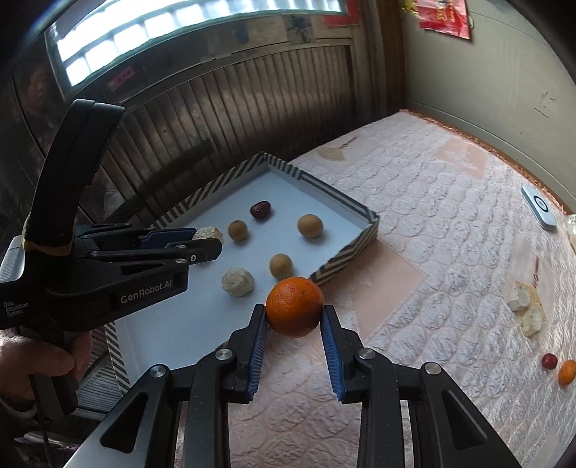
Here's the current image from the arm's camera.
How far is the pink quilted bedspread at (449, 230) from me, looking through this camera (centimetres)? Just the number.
22.4

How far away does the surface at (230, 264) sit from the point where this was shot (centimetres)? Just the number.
25.6

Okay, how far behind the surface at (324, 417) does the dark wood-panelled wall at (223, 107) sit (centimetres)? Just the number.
18.7

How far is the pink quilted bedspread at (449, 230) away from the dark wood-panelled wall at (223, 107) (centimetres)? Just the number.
41.9

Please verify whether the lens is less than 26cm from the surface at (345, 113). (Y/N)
N

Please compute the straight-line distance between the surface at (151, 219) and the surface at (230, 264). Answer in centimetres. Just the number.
23.5

